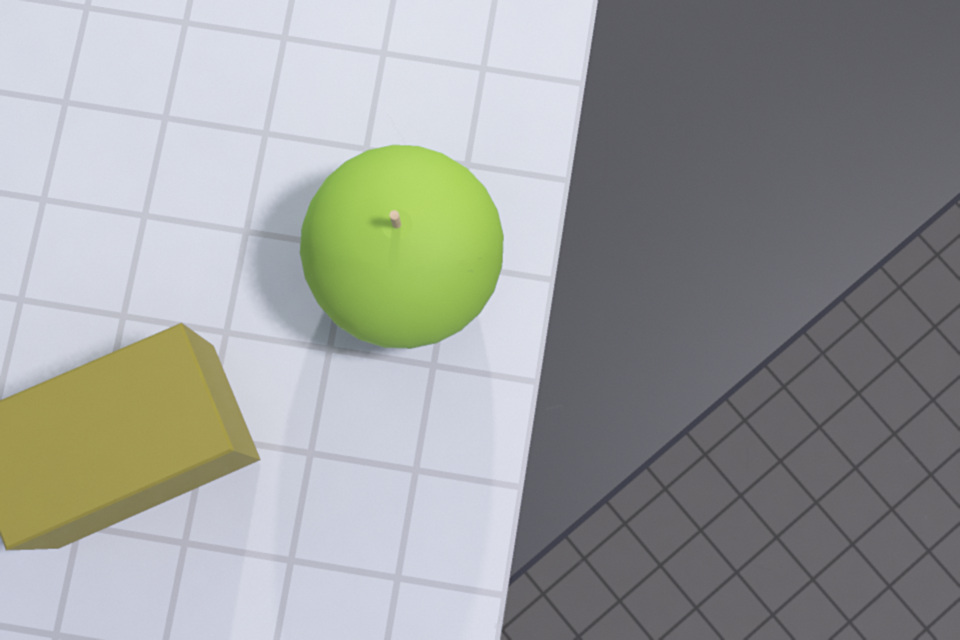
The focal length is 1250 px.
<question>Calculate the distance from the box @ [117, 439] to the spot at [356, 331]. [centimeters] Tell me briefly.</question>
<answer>The estimated distance from the spot at [356, 331] to the box @ [117, 439] is 7.2 centimeters.</answer>
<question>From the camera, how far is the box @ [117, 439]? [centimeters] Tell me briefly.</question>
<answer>From the viewpoint of this photo, the box @ [117, 439] is 34.4 centimeters away.</answer>
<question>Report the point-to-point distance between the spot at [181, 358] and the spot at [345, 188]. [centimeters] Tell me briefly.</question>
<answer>The Euclidean distance from the spot at [181, 358] to the spot at [345, 188] measures 6.6 centimeters.</answer>
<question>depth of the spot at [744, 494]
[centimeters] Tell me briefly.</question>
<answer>From the lens, the spot at [744, 494] is about 123.6 centimeters away.</answer>
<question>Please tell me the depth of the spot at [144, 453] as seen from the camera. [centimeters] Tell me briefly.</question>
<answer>In camera coordinates, the spot at [144, 453] has a depth of 34.3 centimeters.</answer>
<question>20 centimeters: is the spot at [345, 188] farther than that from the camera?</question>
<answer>Yes.</answer>
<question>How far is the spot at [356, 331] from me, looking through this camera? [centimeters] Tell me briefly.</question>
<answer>The depth of the spot at [356, 331] is 36.0 centimeters.</answer>
